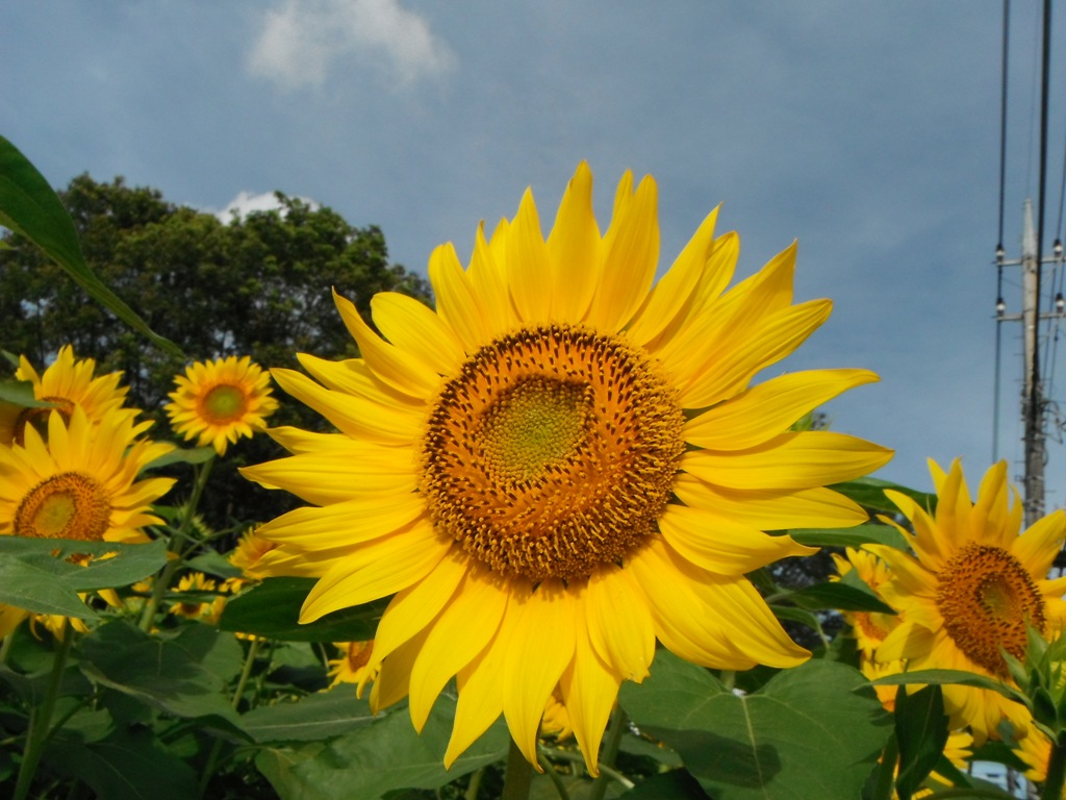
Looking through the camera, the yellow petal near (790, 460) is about 19.5 inches away.
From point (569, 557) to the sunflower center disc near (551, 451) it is 2.0 inches.
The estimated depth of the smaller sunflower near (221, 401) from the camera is 66.9 inches.
